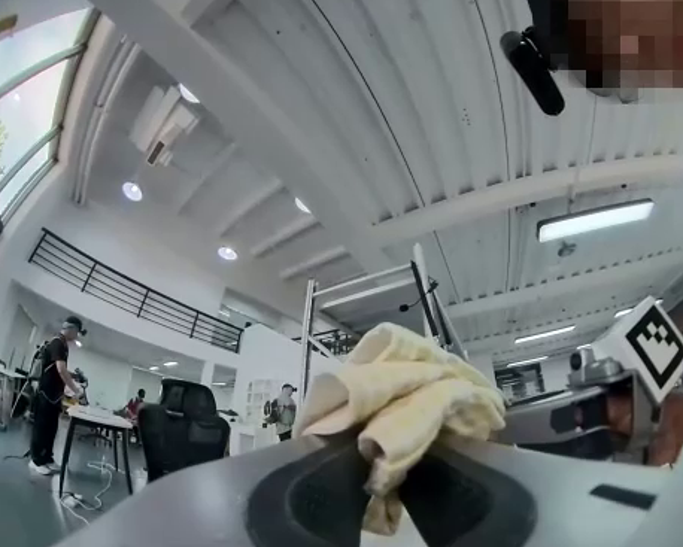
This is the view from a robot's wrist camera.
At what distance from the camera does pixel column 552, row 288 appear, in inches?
The depth is 93.8 inches.
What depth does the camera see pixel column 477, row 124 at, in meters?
Around 1.220 meters.
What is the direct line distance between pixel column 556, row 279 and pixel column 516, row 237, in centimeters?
142.0 centimeters or so.
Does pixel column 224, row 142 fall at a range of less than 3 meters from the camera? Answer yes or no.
no
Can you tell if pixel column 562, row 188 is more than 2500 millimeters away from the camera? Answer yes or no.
no
